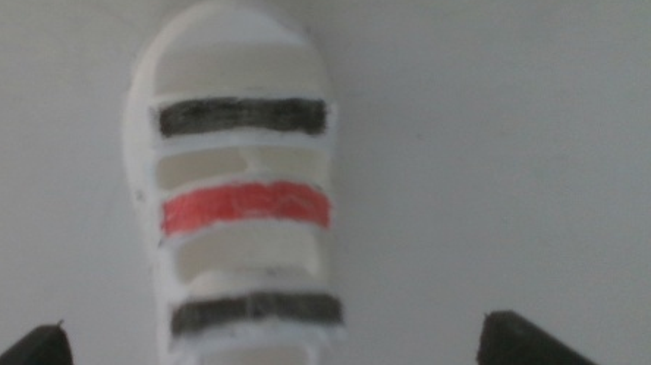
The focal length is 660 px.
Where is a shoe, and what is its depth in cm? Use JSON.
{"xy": [242, 227], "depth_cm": 14.8}
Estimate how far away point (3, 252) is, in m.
0.19
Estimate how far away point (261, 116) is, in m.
0.15
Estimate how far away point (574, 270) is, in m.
0.22
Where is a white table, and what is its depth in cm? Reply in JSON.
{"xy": [549, 154], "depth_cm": 20.7}
